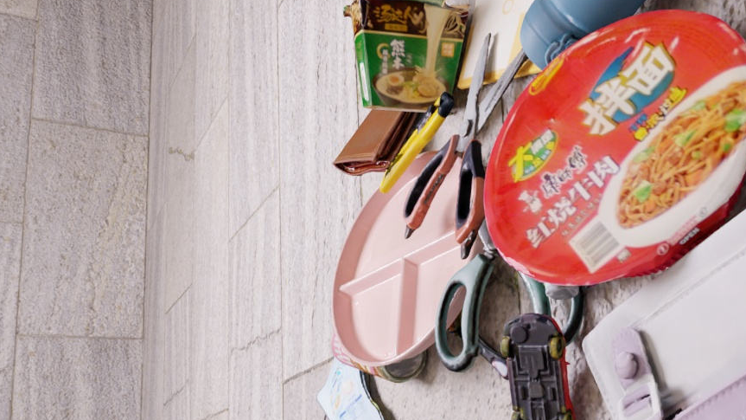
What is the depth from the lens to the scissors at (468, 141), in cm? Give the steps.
Opposite edges: (518, 53), (464, 258)
Real size across the view ≈ 19.3 cm
Apparent size = √((518 − 464)² + (258 − 53)²) = 212 px
Focal length ≈ 790 px
Distance = focal length × real size / apparent size = 790 × 19.3 / 212 = 71.9 cm
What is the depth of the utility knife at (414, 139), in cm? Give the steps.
Opposite edges: (451, 95), (380, 191)
Real size across the view ≈ 11.9 cm
Apparent size = √((451 − 380)² + (191 − 95)²) = 119 px
Distance = focal length × real size / apparent size = 790 × 11.9 / 119 = 79.0 cm
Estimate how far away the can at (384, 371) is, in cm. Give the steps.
Opposite edges: (331, 347), (425, 366)
Real size across the view ≈ 10.7 cm
Apparent size = √((425 − 331)² + (366 − 347)²) = 96 px
Distance = focal length × real size / apparent size = 790 × 10.7 / 96 = 88.1 cm
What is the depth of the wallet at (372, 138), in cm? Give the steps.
Opposite edges: (333, 165), (422, 113)
Real size across the view ≈ 11.7 cm
Apparent size = √((422 − 333)² + (165 − 113)²) = 103 px
Distance = focal length × real size / apparent size = 790 × 11.7 / 103 = 89.7 cm
